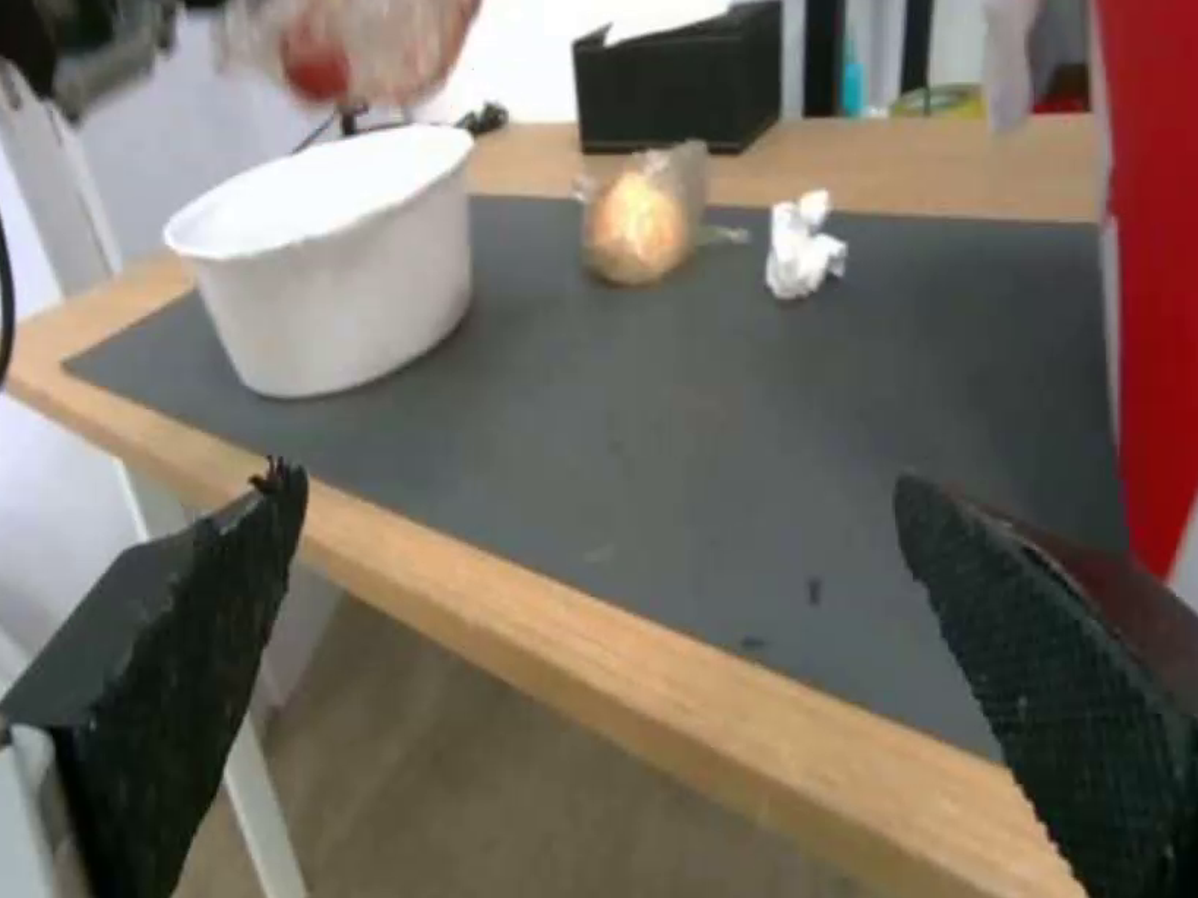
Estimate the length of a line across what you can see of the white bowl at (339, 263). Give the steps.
Physical span: about 18.6 cm
Edge pixels: (211, 313), (467, 215)
Apparent span = sqrt((467 - 211)^2 + (313 - 215)^2) = 274 px
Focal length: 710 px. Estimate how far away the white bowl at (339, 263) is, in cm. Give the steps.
Distance = focal length * physical span / apparent span = 710 * 18.6 / 274 = 48.2 cm
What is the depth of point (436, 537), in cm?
37.8
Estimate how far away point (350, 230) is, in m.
0.441
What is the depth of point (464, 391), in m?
0.473
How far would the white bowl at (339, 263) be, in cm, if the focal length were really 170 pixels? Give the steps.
Distance = focal length * physical span / apparent span = 170 * 18.6 / 274 = 11.5 cm
